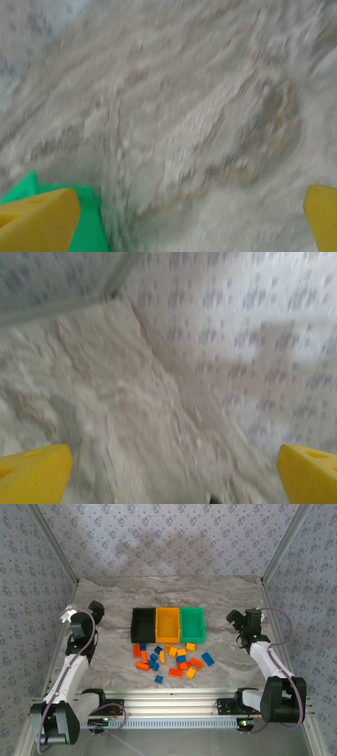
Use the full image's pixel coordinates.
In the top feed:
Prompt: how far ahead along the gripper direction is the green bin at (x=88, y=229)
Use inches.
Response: Approx. 3.8 inches.

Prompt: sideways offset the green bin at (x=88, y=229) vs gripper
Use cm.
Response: 10.7 centimetres left or so.

